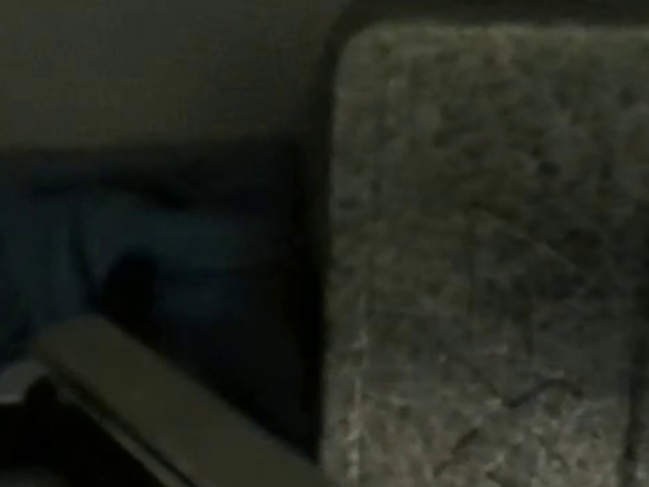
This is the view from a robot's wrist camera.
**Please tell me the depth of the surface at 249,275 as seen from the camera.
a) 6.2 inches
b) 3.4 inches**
a

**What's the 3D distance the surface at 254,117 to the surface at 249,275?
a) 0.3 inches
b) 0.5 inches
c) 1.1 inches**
c

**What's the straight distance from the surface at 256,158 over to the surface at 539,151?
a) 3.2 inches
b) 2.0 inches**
b

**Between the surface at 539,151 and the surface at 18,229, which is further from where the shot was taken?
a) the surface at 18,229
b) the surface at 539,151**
a

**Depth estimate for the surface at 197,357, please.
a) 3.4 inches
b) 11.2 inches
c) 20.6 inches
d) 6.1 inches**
d

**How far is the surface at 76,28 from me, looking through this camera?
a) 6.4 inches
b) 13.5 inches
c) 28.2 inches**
a

